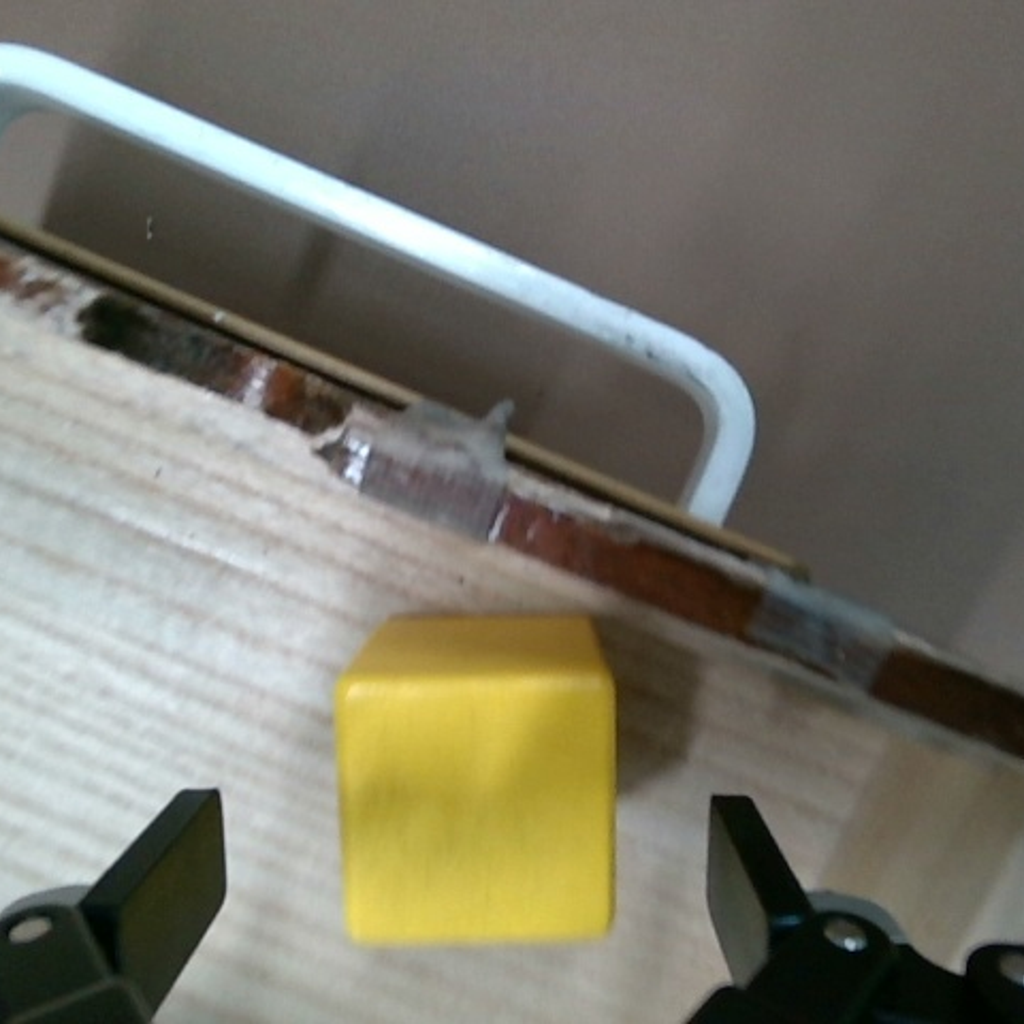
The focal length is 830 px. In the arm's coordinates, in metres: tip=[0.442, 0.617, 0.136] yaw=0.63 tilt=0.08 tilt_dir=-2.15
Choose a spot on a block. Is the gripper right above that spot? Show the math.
Block: pixel (476, 807)
Where the gripper would land: (473, 815)
Error right in the picture ≈ 0.003 m
Error up in the picture ≈ 0.011 m
Picture right, in the arm's axes = (cos(yaw), sin(yaw)) = (cos(0.63), sin(0.63)) = (0.808, 0.589)
Picture up, in the arm's axes = (-sin(yaw), cos(yaw)) = (-0.589, 0.808)
Move = error right × picture right + error up × picture up = 0.003 × (0.808, 0.589) + 0.011 × (-0.589, 0.808) = (-0.004, 0.011) m
Target = tip + move = (0.442, 0.617) + (-0.004, 0.011) = (0.438, 0.628) m
Distance to move = √((-0.004)² + 0.011²) = 0.012 m
Lined up (within 0.02 m)? 0.012 < 0.02, so yes
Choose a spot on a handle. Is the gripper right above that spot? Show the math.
Handle: pixel (376, 214)
Where the gripper would land: (473, 815)
Error right in the picture ≈ -0.015 m
Error up in the picture ≈ 0.116 m
Picture right, in the arm's axes = (cos(yaw), sin(yaw)) = (cos(0.63), sin(0.63)) = (0.808, 0.589)
Picture up, in the arm's axes = (-sin(yaw), cos(yaw)) = (-0.589, 0.808)
Move = error right × picture right + error up × picture up = -0.015 × (0.808, 0.589) + 0.116 × (-0.589, 0.808) = (-0.080, 0.085) m
Target = tip + move = (0.442, 0.617) + (-0.080, 0.085) = (0.362, 0.702) m
Distance to move = √((-0.080)² + 0.085²) = 0.117 m
Lined up (within 0.02 m)? 0.117 ≥ 0.02, so no
